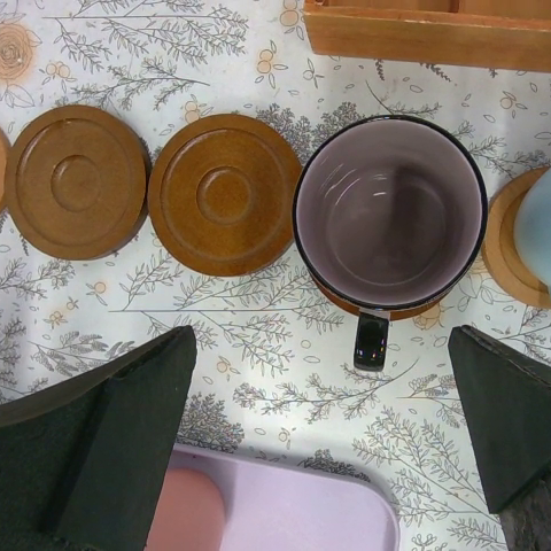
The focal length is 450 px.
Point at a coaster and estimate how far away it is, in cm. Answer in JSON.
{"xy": [224, 178], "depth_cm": 30.4}
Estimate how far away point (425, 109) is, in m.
0.293
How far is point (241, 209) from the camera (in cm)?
30.3
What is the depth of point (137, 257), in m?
0.320
